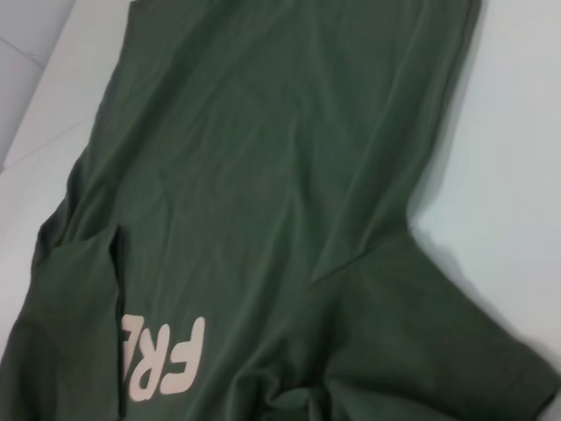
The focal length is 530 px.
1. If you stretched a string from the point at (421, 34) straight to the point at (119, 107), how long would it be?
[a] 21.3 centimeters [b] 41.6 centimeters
b
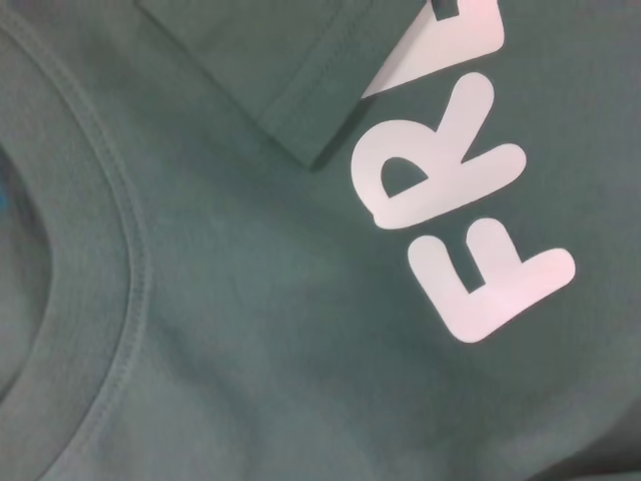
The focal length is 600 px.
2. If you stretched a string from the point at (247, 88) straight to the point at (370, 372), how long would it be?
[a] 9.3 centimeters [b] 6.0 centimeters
a
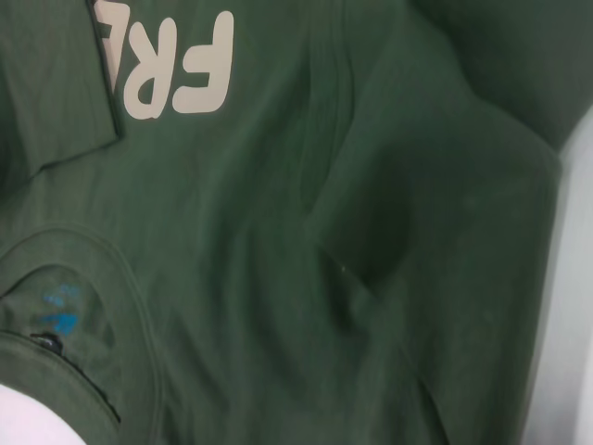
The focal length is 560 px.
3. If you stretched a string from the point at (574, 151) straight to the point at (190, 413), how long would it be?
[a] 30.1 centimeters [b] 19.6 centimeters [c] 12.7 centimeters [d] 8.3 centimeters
b
